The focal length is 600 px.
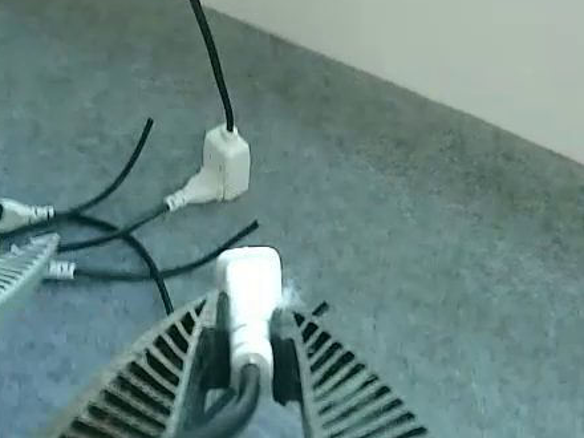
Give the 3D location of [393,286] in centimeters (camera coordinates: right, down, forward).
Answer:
(6.8, 4.5, 40.4)

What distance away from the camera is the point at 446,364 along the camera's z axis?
37.6 centimetres

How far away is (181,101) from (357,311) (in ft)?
0.724

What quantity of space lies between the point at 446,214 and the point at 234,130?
6.81 inches

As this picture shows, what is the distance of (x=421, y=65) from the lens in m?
0.502

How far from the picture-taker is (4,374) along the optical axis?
332 mm

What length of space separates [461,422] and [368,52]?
31.2 centimetres

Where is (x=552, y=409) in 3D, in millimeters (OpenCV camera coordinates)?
(159, 116, 369)

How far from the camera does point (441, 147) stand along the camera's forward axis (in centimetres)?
48.9

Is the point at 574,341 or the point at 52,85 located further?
the point at 52,85

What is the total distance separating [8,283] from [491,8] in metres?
0.376

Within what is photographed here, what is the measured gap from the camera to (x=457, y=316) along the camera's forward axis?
39.8 centimetres

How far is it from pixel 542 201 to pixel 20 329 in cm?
38.1

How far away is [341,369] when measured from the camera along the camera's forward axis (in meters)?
0.105

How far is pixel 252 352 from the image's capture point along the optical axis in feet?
0.371

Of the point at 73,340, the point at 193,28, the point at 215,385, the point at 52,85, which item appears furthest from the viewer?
the point at 193,28

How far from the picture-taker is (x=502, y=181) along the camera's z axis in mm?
477

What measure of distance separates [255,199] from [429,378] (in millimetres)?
167

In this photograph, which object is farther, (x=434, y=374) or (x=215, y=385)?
(x=434, y=374)

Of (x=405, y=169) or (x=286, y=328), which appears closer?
(x=286, y=328)

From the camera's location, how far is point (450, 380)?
370mm

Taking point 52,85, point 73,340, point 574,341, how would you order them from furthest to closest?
point 52,85 > point 574,341 > point 73,340

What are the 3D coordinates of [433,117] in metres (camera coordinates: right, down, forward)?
(0.122, -0.087, 0.510)
